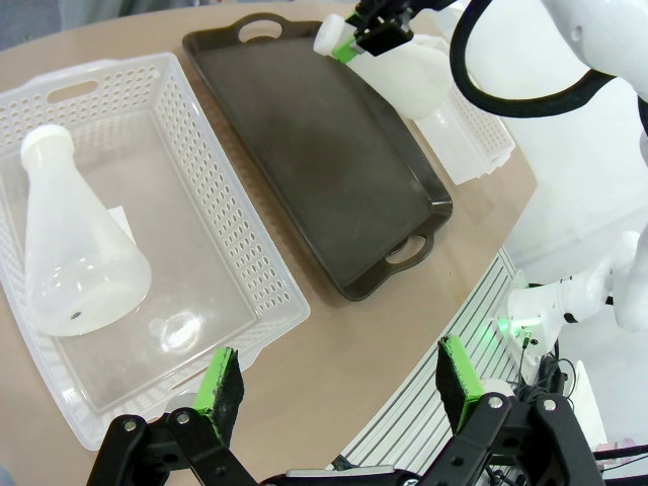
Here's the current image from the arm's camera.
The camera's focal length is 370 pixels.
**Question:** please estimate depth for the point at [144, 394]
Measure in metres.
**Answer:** Approximately 0.273 metres.

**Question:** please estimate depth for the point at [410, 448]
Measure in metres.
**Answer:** Approximately 0.575 metres.

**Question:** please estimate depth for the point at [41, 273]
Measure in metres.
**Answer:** Approximately 0.193 metres.

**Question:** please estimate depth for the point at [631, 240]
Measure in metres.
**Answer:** Approximately 0.634 metres.

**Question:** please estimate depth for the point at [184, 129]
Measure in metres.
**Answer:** Approximately 0.324 metres.

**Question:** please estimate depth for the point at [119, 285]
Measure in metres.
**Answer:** Approximately 0.226 metres.

